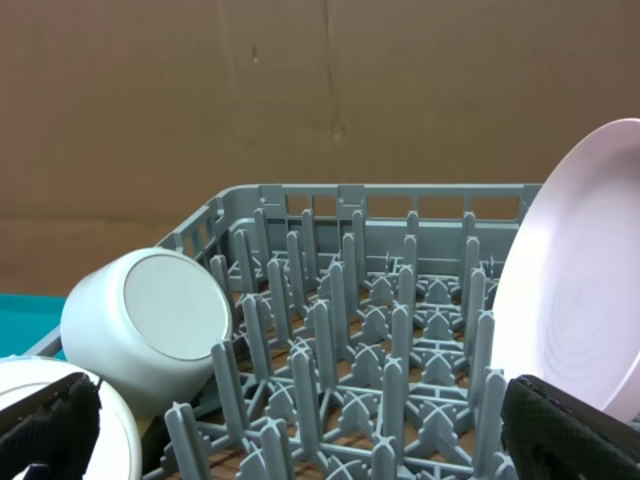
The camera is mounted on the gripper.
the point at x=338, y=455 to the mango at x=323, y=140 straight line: Not in the image.
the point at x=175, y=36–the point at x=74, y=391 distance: 61.3 cm.
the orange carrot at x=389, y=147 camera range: Orange carrot not found.
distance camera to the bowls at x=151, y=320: 26.7 cm.
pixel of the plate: x=604, y=267
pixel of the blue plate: Not in the image.
